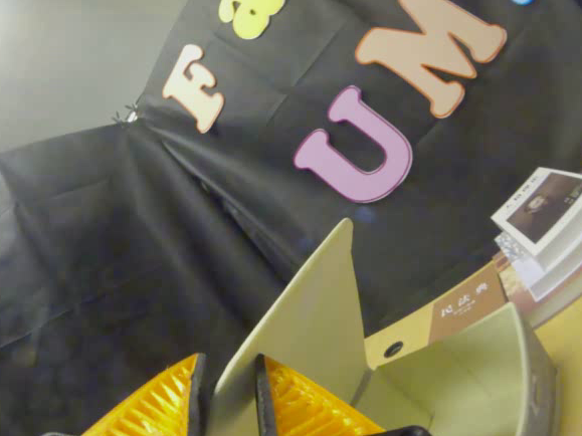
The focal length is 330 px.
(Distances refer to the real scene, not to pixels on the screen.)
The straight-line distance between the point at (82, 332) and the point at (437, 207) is one hundred seven centimetres.
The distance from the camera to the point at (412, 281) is one hundred five centimetres.
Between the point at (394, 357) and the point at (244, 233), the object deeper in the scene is the point at (244, 233).
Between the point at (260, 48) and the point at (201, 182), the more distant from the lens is the point at (201, 182).
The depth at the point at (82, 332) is sixty-six centimetres.
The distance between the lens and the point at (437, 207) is ninety-four centimetres.
